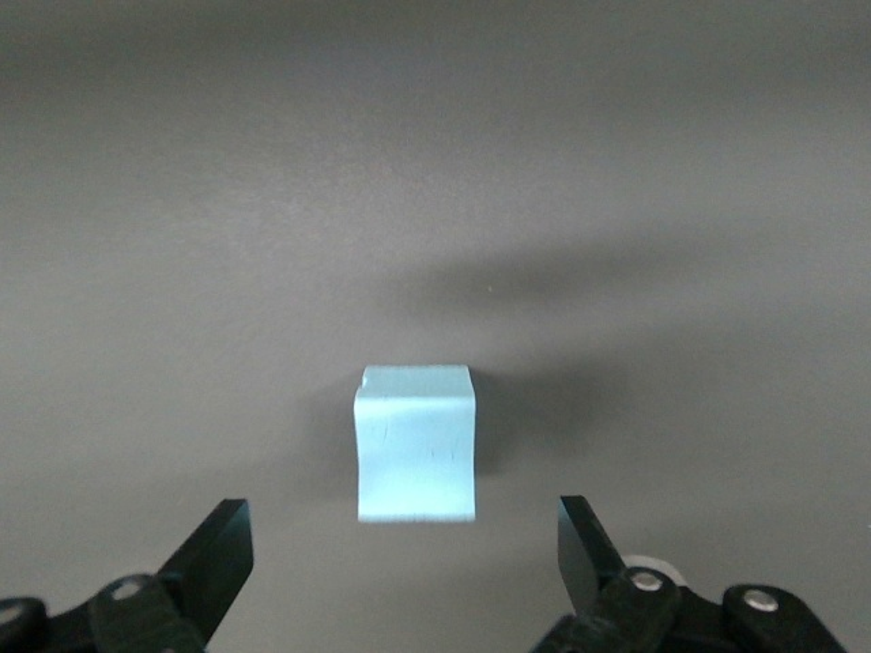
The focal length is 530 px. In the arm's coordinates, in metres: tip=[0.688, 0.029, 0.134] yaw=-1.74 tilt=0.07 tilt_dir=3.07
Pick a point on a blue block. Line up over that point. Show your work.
Blue block: at (413, 411)
Where the gripper would land: (416, 438)
Offset right in the picture: about -0.001 m
Offset up in the picture: about 0.014 m
Picture right, in the arm's axes = (cos(yaw), sin(yaw)) = (cos(-1.74), sin(-1.74)) = (-0.168, -0.986)
Picture up, in the arm's axes = (-sin(yaw), cos(yaw)) = (0.986, -0.168)
Move = offset right * picture right + offset up * picture up = -0.001 * (-0.168, -0.986) + 0.014 * (0.986, -0.168) = (0.014, -0.001) m
New position = tip + move = (0.688, 0.029) + (0.014, -0.001) = (0.702, 0.028) m
Length of the move = sqrt(0.014^2 + (-0.001)^2) = 0.014 m
Lined up already (within 0.02 m)? 0.014 < 0.02, so yes
